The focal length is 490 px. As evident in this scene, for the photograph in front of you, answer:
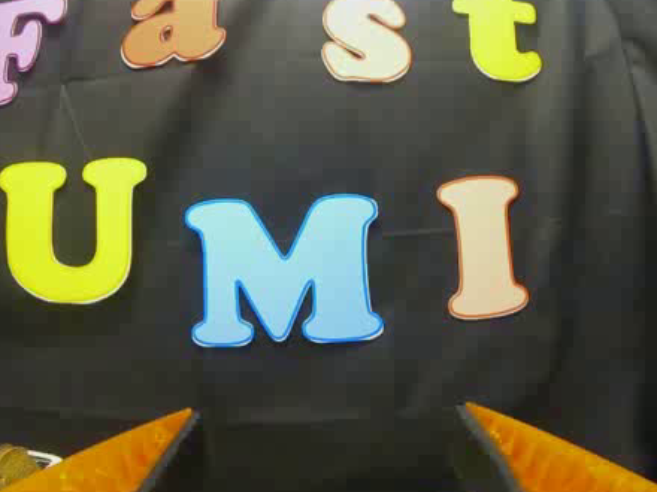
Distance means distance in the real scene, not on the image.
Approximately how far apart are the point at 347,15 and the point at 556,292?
0.80 meters

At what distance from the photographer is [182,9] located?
0.91 metres

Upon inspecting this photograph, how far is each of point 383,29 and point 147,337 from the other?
869 millimetres

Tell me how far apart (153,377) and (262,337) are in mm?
233

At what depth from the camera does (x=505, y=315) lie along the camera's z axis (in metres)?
0.88

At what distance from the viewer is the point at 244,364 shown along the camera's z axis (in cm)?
85.4

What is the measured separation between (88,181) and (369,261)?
57.3cm

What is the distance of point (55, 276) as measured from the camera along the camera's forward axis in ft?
2.72

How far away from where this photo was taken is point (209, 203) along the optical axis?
2.864ft

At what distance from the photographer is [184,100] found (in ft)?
2.92

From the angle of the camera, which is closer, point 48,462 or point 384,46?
point 48,462

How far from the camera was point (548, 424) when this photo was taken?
851 mm

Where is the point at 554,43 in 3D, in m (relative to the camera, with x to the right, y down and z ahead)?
(0.537, -0.530, 0.950)

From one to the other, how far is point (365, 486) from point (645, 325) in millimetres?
666

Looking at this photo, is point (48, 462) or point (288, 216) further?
point (288, 216)

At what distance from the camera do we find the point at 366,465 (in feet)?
2.75

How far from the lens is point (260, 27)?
3.024 feet

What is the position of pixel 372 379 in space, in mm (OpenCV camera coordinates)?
(81, 281, 859)

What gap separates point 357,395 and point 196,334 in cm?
32.3

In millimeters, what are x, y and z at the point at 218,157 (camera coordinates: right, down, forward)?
(-209, -189, 882)
